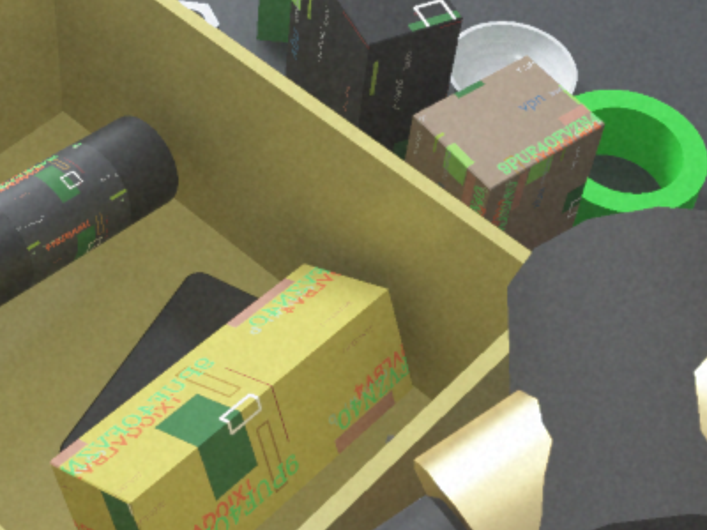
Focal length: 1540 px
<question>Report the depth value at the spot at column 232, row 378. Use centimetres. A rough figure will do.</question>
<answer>82 centimetres</answer>
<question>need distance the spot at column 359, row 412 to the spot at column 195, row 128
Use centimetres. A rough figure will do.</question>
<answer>21 centimetres</answer>
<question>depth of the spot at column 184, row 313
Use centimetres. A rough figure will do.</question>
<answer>95 centimetres</answer>
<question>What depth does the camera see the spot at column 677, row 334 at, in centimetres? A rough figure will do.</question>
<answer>45 centimetres</answer>
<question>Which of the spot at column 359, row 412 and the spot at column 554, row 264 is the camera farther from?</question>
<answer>the spot at column 359, row 412</answer>
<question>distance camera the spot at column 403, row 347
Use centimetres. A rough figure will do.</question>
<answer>92 centimetres</answer>
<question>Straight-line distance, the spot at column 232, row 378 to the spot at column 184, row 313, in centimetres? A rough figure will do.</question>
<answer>14 centimetres</answer>
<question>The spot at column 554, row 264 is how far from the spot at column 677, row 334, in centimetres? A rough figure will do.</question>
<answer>5 centimetres</answer>
